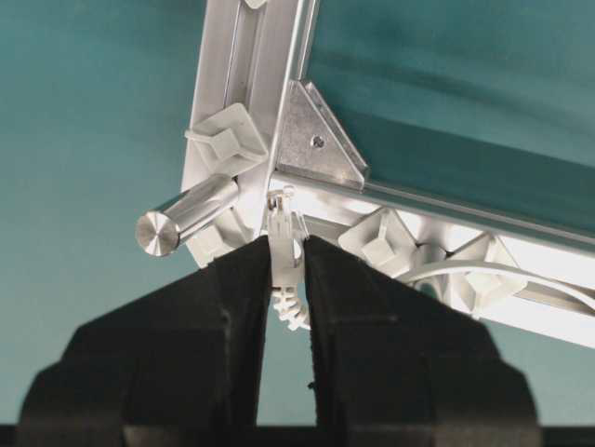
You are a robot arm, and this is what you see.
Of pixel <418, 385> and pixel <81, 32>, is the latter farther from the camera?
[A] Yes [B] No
[A]
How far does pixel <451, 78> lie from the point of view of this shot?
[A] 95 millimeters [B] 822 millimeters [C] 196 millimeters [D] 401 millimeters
[C]
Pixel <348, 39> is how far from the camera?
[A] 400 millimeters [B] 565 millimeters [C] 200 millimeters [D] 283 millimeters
[C]
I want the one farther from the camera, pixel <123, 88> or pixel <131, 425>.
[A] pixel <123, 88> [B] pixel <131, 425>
[A]
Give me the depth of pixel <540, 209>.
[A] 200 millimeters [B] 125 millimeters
[A]
